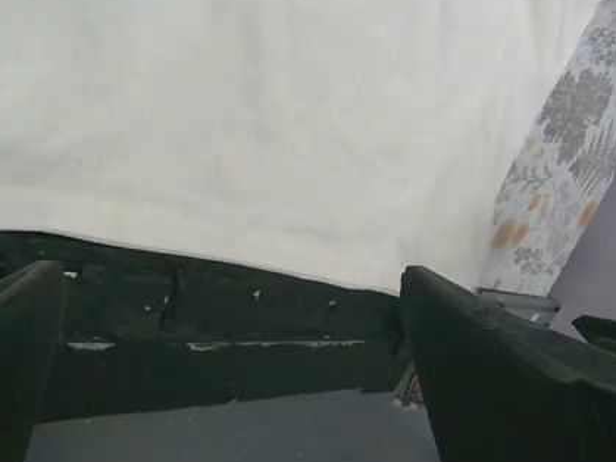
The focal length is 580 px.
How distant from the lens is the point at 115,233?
303 millimetres

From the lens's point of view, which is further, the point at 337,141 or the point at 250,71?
the point at 337,141

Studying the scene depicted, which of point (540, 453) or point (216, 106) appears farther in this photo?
point (216, 106)

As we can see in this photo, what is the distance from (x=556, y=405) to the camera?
84mm

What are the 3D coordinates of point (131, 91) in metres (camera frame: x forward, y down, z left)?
(0.273, -0.068, 0.087)

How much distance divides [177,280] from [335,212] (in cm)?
13.4

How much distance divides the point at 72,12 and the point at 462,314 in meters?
0.21

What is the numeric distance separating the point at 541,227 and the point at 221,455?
0.46 m

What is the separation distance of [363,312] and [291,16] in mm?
287

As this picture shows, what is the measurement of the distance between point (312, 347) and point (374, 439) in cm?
23.8

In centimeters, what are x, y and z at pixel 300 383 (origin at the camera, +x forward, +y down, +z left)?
(50.6, 13.1, 0.7)

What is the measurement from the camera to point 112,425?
37.4 cm

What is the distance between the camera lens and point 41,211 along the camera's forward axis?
10.56 inches

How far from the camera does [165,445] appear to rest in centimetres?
42.1

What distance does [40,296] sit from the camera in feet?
0.42

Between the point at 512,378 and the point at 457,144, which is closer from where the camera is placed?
the point at 512,378

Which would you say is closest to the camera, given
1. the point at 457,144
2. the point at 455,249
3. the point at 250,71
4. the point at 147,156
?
the point at 147,156

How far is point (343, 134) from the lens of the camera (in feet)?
1.30

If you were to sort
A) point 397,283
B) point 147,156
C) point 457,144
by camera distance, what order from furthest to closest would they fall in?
point 397,283
point 457,144
point 147,156

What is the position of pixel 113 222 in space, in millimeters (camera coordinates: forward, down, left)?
(300, -4, 104)

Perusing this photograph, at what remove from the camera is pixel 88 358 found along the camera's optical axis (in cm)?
33.2

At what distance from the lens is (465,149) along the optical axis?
0.51 meters

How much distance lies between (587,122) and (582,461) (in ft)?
2.18
